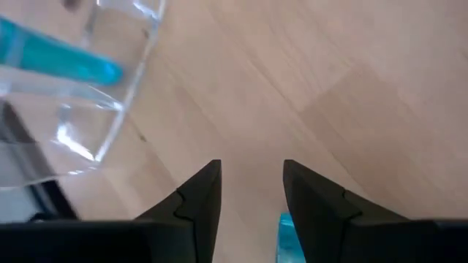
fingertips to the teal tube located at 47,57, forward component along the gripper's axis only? 36 millimeters
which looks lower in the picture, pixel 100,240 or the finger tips pixel 100,240
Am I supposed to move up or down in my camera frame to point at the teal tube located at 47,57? up
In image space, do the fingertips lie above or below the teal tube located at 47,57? below
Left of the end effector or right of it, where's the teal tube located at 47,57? left
